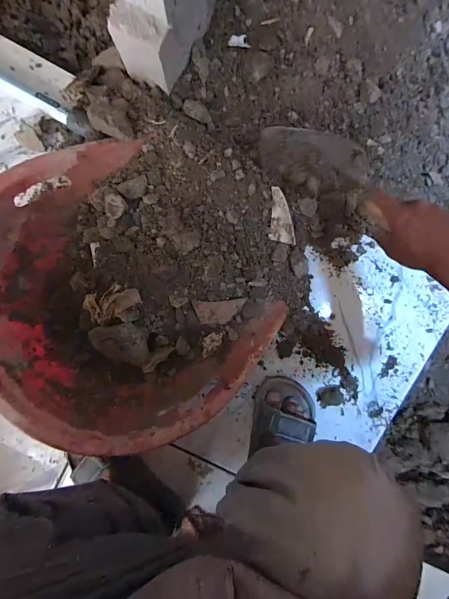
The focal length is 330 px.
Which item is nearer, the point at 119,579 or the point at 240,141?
the point at 119,579

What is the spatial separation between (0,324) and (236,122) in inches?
20.10

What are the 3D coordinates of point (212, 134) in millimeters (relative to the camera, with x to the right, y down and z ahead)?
(-21, -275, 542)

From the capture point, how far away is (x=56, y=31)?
21.96 inches

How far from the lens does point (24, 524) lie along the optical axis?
314 mm

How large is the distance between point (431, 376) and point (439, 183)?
1.248 ft

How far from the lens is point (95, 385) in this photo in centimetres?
54.1

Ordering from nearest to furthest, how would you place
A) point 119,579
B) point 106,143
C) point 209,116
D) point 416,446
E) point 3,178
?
point 119,579
point 3,178
point 106,143
point 209,116
point 416,446

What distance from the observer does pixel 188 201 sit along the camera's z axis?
0.534m

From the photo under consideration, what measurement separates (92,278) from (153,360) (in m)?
0.166

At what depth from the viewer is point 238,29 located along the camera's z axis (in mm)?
568

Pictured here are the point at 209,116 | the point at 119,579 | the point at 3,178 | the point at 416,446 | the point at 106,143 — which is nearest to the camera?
the point at 119,579

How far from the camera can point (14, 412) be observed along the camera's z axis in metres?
0.397

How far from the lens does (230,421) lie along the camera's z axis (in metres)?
0.607

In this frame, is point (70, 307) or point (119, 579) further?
point (70, 307)

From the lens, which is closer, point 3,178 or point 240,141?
point 3,178

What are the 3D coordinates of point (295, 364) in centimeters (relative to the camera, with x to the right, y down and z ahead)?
(12.9, 11.8, 59.1)

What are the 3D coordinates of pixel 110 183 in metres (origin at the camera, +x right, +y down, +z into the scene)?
(-0.183, -0.186, 0.522)

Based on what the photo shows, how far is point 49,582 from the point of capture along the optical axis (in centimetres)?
30.7

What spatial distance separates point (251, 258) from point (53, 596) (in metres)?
0.459

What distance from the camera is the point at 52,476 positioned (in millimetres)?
610

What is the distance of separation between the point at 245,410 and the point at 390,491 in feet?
1.250

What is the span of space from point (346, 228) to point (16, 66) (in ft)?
1.973
